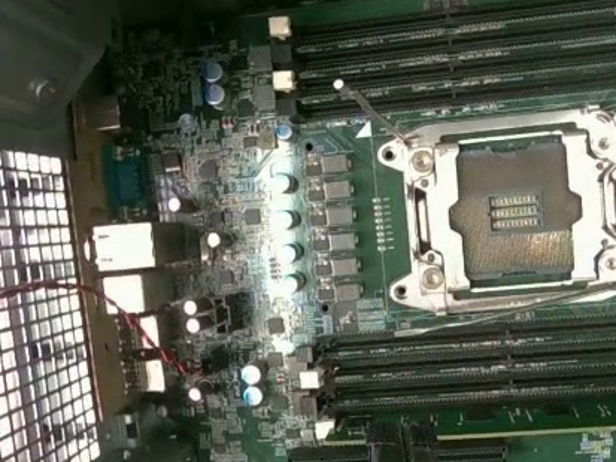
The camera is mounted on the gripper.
Along the camera's viewing axis, the ram at (x=548, y=413) is 8.3 inches out.
From the lens, point (x=81, y=337) is about 8.7 inches away.
As far as I can tell, the empty socket at (x=516, y=212) is 8.8 inches from the camera.
In camera coordinates, point (x=78, y=437) has a depth of 8.3 inches.
The scene depth at point (x=166, y=158) is 9.9 inches.
The straight-line distance between the empty socket at (x=516, y=212) and the ram at (x=548, y=413) is 3.1 inches.
The 3D distance between point (x=166, y=158) and point (x=439, y=266) comes to 4.8 inches.
Straight-line distance, point (x=78, y=437) to point (x=146, y=245): 2.8 inches.
